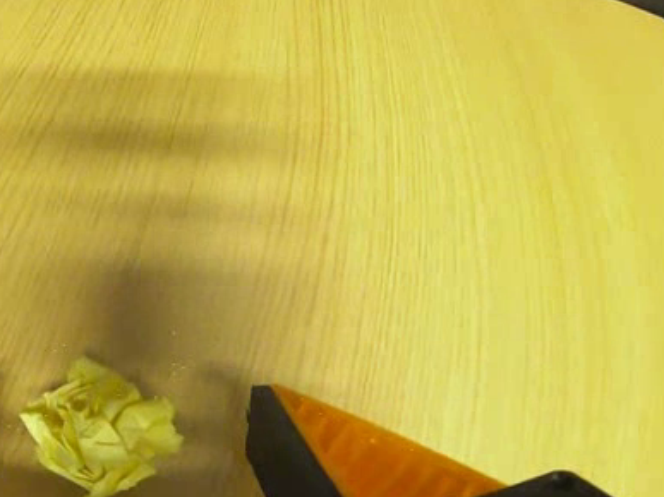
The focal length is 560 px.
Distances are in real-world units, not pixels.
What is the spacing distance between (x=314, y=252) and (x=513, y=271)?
9.3 cm

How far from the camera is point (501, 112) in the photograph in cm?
28.1

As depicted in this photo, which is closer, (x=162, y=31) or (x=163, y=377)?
(x=163, y=377)

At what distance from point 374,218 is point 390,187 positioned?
0.019 metres

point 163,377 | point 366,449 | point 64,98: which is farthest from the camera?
point 64,98

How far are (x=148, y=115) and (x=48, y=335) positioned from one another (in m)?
0.116

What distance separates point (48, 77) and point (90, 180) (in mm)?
71

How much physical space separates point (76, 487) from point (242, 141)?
16.7cm

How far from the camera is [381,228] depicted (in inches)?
8.96

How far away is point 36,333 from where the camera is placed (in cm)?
16.9

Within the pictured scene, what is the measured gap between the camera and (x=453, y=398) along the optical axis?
0.205 meters

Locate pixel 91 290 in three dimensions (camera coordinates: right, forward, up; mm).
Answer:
(-84, 182, -18)

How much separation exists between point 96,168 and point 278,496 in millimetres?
157

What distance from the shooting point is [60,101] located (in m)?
0.214

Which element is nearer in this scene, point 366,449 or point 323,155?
point 366,449

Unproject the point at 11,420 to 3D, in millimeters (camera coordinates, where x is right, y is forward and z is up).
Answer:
(-100, 154, -70)

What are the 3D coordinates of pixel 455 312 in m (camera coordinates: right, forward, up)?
(0.052, 0.221, -0.030)

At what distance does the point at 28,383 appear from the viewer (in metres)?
0.161

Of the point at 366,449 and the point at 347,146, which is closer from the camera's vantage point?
the point at 366,449

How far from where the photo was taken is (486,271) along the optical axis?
0.764ft

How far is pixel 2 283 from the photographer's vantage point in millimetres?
173

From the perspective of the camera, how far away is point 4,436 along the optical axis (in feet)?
0.495

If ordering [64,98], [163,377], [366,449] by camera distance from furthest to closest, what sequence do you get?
[64,98] > [163,377] > [366,449]
